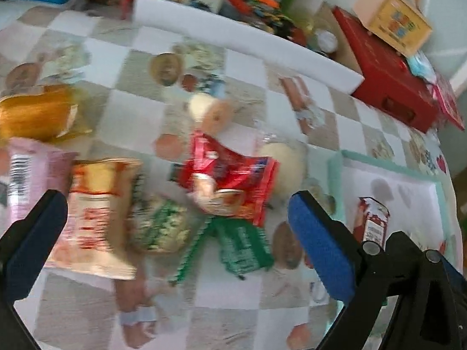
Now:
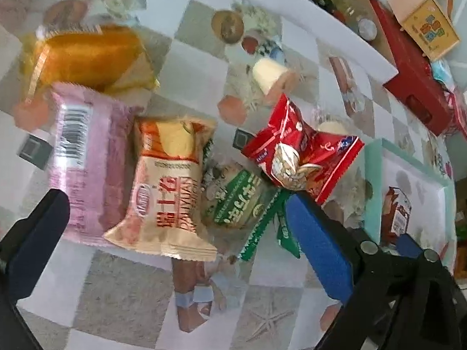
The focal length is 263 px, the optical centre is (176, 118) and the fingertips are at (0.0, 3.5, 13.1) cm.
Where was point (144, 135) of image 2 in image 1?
[74, 175]
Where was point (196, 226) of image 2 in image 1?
[113, 248]
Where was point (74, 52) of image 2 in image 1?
[19, 112]
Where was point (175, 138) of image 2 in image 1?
[99, 176]
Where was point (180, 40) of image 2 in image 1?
[119, 89]
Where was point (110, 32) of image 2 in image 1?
[49, 91]
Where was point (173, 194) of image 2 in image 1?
[93, 222]
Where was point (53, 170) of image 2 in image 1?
[9, 207]
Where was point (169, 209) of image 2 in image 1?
[88, 234]
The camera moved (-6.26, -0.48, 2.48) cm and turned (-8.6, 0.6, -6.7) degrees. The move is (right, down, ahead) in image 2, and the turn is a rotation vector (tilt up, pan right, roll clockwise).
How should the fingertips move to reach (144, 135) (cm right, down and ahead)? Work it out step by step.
Same point in image 1: (74, 175)
Lens distortion: too large to triangulate
Depth by eye: about 16.9 cm
Right of the camera = (x - centre x) * depth / focal length = (144 - 176) * 16.9 / 263 = -2.1 cm
Down from the camera = (y - centre y) * depth / focal length = (135 - 118) * 16.9 / 263 = 1.1 cm
From the fingertips = (right, down, depth) - fingertips = (-2.1, 1.1, 16.9) - (0.0, 3.5, 13.1) = (-2.1, -2.4, 3.8) cm
If I closed now, would that point be between the fingertips? no
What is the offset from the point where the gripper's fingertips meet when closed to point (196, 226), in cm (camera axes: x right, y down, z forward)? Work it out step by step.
Same point in image 1: (113, 248)
Lens distortion: too large to triangulate
Depth by eye: about 13.9 cm
Right of the camera: about 1.2 cm
Down from the camera: about 6.1 cm
From the fingertips = (right, down, depth) - fingertips = (1.2, 6.1, 13.9) - (0.0, 3.5, 13.1) = (1.2, 2.6, 0.8) cm
If I closed now, would that point be between the fingertips? no
